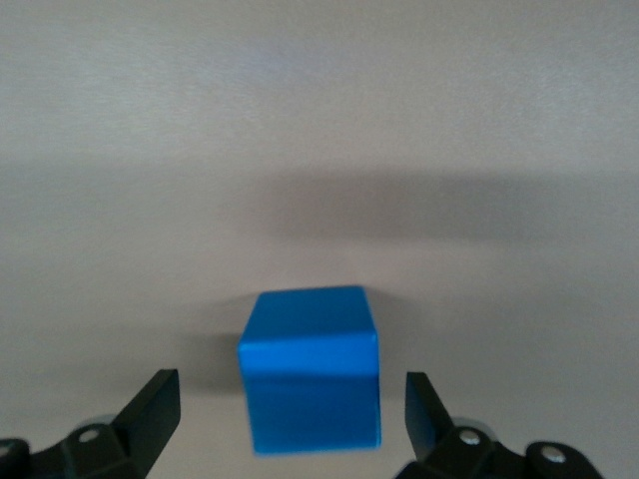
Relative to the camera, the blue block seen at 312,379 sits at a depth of 13.8 cm.
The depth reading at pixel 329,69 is 15.6 cm.
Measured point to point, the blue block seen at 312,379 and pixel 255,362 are 2.1 cm apart.
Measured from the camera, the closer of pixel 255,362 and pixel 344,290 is pixel 255,362.
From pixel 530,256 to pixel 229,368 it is 15.2 cm.
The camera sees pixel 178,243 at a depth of 17.3 cm.
